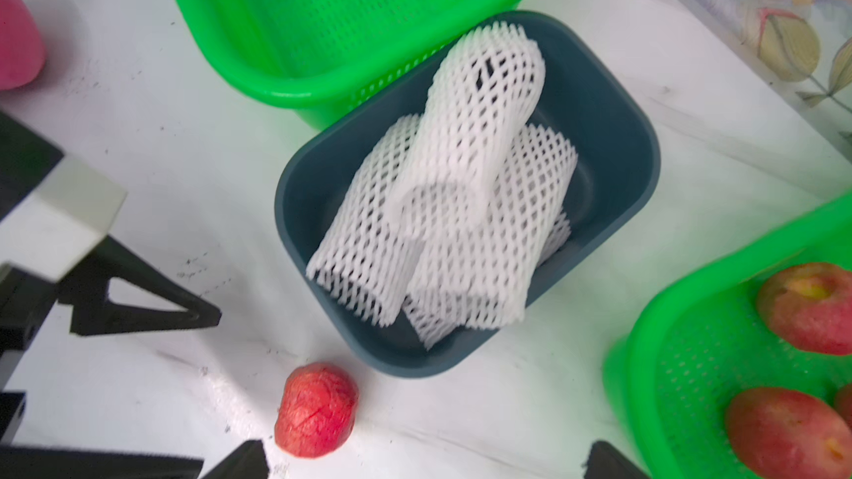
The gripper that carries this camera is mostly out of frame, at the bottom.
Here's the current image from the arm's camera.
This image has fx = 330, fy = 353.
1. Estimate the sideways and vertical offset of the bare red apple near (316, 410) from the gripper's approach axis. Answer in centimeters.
6.9 to the left, then 7.2 down
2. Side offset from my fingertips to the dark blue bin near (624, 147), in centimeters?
14.3 to the right
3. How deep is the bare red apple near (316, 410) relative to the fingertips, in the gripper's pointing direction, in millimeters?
87
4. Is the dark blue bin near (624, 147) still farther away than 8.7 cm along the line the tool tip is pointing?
yes
